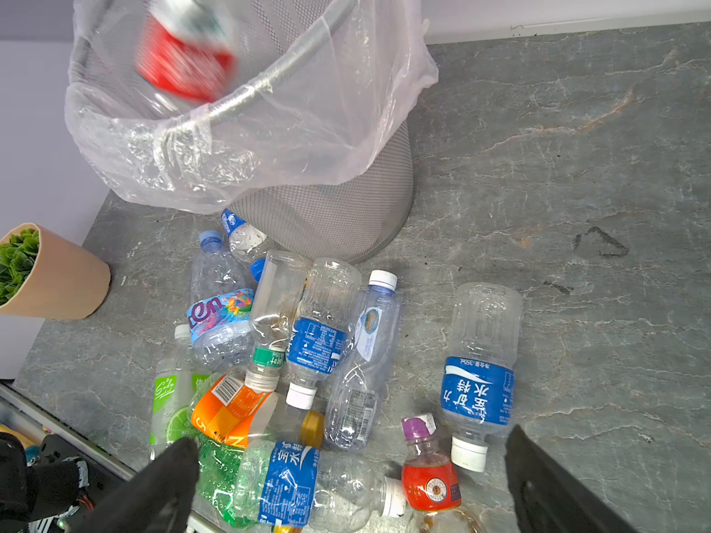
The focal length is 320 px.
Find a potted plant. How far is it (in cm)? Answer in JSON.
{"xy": [41, 277], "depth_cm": 47.7}
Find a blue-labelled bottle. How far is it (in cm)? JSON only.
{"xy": [477, 383], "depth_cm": 28.8}
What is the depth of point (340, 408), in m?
0.33
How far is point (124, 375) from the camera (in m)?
0.51
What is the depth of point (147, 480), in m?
0.07
